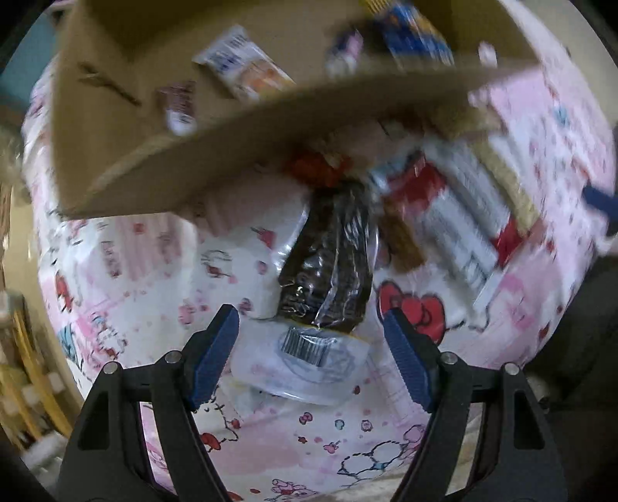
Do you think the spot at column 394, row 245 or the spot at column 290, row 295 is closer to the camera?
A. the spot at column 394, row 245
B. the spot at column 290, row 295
B. the spot at column 290, row 295
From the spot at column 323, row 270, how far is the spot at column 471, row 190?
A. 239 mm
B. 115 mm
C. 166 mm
B. 115 mm
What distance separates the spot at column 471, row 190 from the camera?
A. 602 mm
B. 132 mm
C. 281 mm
B. 132 mm
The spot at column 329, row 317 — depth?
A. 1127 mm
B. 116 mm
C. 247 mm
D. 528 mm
B. 116 mm
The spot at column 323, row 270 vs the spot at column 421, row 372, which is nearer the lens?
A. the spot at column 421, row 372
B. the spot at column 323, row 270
A. the spot at column 421, row 372
